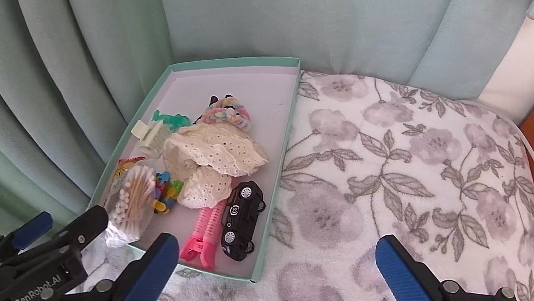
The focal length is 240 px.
How far off is the floral blanket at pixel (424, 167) from whoever took this picture? Round it. Reply in plain English. Close to 24 centimetres.
Along its longest axis, how long is the toy car? Round it. Reply in plain English. 7 centimetres, roughly.
Which would the camera see as farther away: the toy car or the mint-rimmed box? Reply in plain English. The mint-rimmed box, I'd say.
